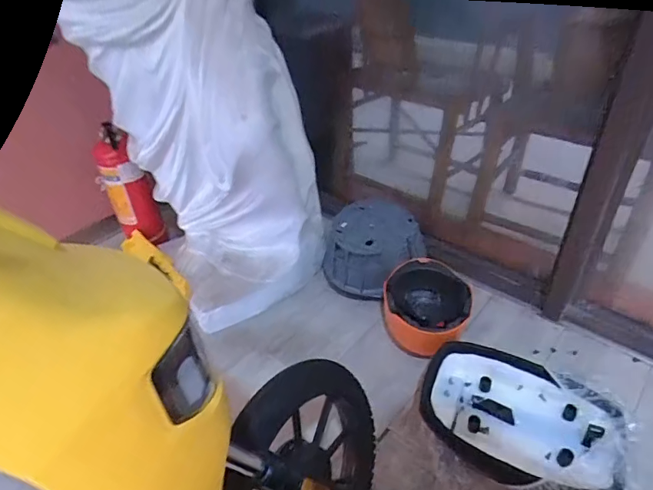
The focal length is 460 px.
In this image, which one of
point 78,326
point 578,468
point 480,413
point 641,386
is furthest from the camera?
point 641,386

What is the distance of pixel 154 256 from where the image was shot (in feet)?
4.34

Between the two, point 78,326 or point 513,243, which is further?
point 513,243

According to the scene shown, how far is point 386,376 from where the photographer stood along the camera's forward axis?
3.890ft

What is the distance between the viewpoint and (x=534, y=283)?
4.415ft

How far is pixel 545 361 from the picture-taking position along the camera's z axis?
117.1 cm

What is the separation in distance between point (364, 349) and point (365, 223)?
345 mm

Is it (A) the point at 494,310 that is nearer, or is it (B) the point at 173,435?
(B) the point at 173,435

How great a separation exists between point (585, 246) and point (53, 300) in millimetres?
1269

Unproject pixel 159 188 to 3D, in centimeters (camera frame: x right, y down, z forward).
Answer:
(-44.1, -14.9, 121.3)

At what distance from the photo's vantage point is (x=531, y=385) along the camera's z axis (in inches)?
38.92

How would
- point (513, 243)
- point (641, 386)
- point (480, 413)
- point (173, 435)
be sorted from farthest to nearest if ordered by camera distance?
point (513, 243) → point (641, 386) → point (480, 413) → point (173, 435)

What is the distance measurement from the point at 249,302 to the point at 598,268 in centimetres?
99.9

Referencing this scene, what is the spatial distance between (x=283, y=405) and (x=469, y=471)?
1.503 ft

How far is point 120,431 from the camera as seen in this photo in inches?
12.94

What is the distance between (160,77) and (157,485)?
0.81m

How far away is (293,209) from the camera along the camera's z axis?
1222 mm

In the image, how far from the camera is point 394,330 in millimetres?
1120

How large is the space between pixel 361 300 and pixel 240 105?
26.54 inches

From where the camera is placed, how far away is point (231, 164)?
3.410 feet

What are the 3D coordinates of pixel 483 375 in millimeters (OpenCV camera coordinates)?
(347, 289, 1014)

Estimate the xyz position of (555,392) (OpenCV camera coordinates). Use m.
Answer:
(0.480, 0.309, 0.964)

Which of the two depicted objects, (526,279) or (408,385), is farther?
(526,279)
